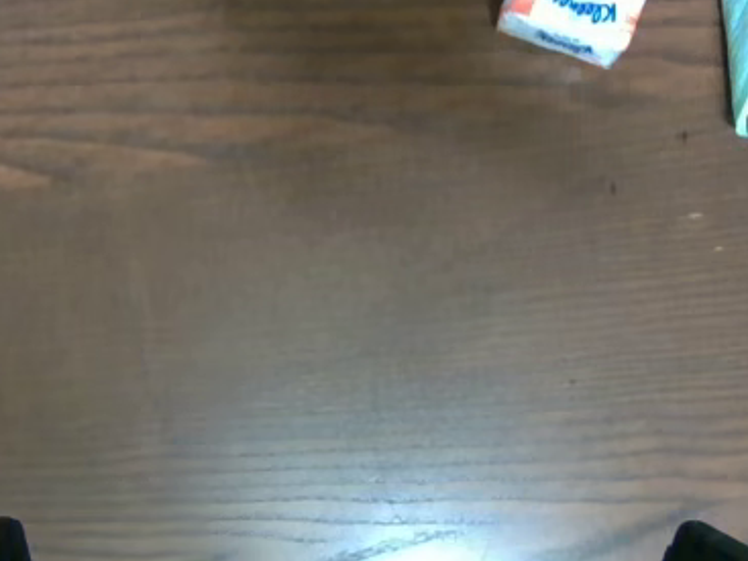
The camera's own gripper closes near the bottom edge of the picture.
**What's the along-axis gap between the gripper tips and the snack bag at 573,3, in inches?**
8.9 in in the pointing direction.

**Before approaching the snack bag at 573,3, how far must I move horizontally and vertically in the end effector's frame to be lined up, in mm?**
You'd move 94 mm right and 72 mm up.

